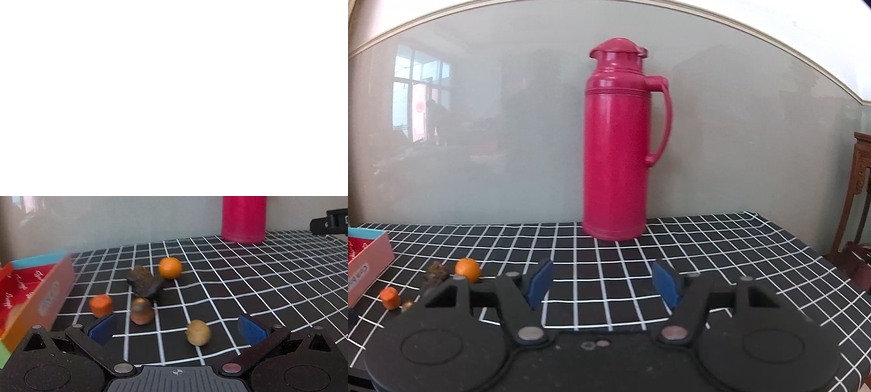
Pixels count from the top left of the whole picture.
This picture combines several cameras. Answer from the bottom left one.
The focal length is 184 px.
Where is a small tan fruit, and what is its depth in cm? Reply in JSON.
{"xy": [198, 333], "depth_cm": 18.3}
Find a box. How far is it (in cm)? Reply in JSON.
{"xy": [42, 295], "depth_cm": 20.1}
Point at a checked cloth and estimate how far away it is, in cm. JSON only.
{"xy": [264, 287], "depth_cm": 28.8}
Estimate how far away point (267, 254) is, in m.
0.414
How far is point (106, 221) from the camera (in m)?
0.502
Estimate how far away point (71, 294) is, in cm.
29.1
